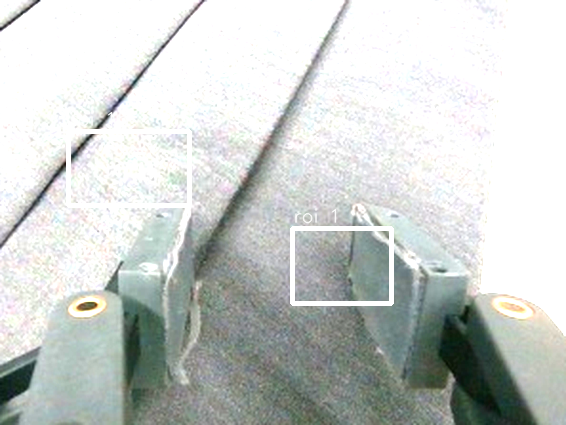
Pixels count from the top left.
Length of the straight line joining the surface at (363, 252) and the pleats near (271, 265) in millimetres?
20 mm.
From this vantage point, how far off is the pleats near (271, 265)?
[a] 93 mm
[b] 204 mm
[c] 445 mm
[a] 93 mm
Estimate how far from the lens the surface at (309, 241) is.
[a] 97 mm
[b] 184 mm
[a] 97 mm
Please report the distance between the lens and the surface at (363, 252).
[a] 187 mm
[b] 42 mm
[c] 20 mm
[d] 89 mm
[d] 89 mm
